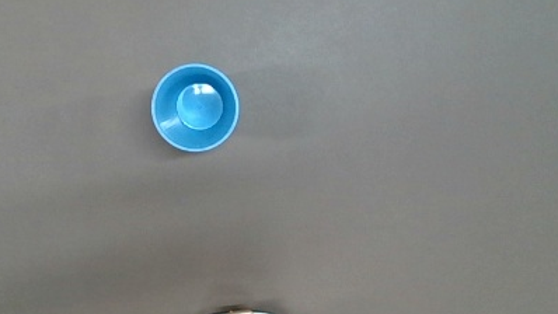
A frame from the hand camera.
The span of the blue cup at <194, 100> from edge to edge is 9 cm.
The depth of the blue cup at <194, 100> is 60 cm.
